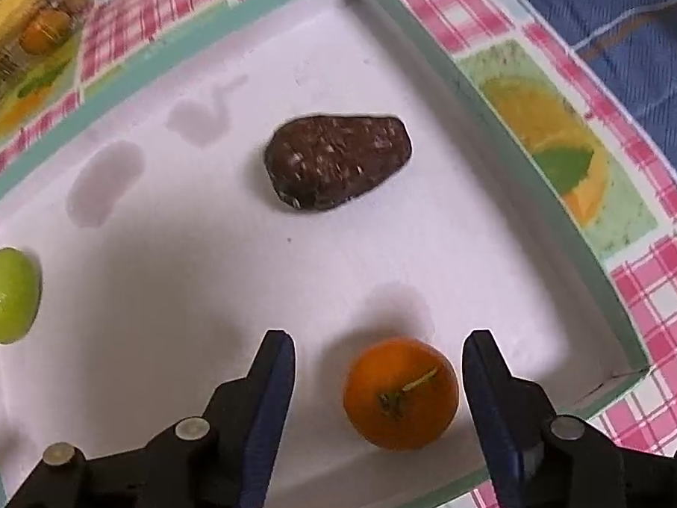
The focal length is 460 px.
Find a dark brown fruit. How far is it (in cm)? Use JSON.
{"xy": [321, 161], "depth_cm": 16.1}
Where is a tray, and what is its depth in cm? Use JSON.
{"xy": [154, 225], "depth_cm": 20.1}
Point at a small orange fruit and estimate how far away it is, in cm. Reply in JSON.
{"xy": [399, 388], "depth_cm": 12.5}
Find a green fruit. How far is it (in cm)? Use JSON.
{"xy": [5, 296], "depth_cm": 17.2}
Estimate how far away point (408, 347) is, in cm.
13.6
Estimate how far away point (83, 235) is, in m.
0.21
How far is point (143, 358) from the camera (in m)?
0.18
